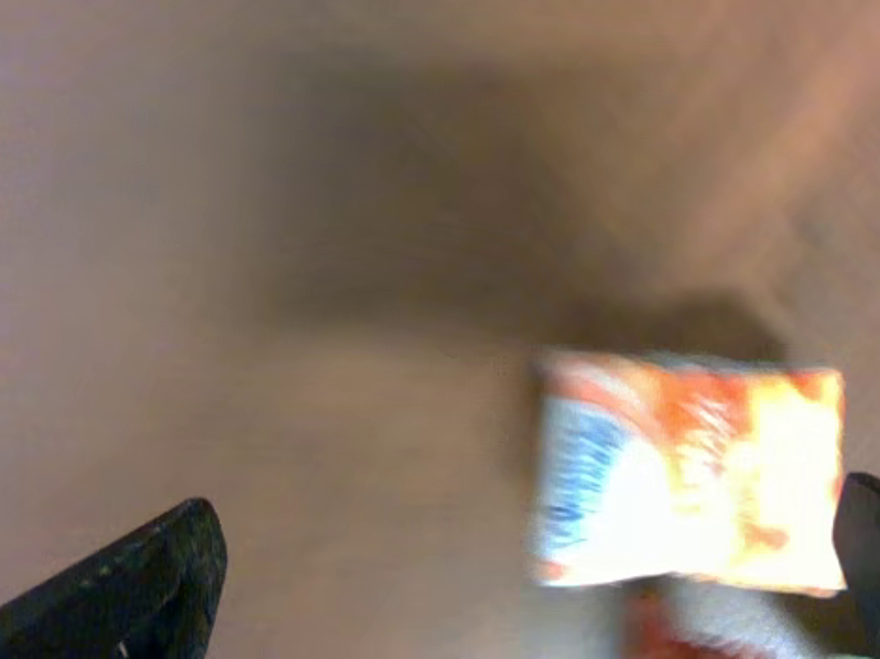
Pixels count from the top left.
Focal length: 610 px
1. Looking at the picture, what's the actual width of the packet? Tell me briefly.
Approximately 7.0cm.
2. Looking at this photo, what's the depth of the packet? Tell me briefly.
It's roughly 14.1cm from the lens.
